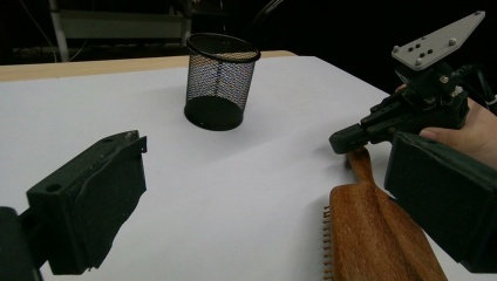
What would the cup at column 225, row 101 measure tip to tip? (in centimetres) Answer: 12.8
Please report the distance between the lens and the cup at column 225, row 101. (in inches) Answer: 12.2
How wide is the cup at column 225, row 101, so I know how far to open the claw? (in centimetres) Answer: 7.6
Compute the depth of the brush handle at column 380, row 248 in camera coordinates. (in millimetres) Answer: 182
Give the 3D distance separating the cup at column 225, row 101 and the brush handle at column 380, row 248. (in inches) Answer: 8.5
